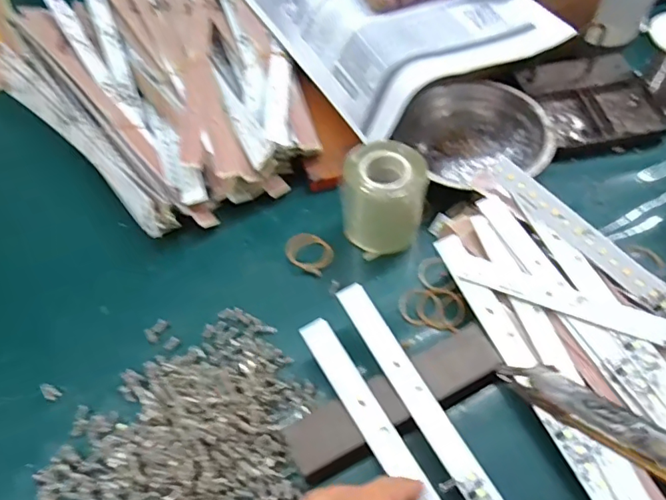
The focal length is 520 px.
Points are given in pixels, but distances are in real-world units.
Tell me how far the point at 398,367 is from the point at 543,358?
0.09 m

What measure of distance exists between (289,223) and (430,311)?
13.7cm

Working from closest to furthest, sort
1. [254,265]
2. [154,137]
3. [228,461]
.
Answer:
1. [228,461]
2. [254,265]
3. [154,137]

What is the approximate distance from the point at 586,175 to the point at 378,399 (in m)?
0.28

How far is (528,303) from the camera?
345mm

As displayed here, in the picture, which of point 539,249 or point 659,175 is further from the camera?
point 659,175

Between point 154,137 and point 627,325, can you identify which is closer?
point 627,325

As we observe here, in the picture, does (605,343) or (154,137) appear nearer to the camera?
(605,343)

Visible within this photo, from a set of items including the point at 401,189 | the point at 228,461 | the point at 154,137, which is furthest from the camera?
the point at 154,137

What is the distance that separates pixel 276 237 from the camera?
1.375ft

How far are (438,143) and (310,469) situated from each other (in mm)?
302

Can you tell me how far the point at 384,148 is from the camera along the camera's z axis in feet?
1.23

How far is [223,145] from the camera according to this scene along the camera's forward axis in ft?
1.36

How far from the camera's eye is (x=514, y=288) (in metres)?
0.35

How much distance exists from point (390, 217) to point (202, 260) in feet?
0.50

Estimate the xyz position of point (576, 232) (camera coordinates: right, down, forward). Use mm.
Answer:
(168, -12, 356)

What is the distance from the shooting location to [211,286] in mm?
396

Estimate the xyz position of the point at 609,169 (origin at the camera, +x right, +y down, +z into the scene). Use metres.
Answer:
(0.239, -0.070, 0.447)

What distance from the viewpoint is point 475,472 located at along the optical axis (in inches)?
11.68

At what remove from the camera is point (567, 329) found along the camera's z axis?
1.104 ft

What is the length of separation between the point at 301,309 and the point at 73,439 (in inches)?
6.58

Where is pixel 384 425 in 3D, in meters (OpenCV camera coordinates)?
(0.031, 0.105, 0.309)

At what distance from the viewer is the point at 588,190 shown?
437mm
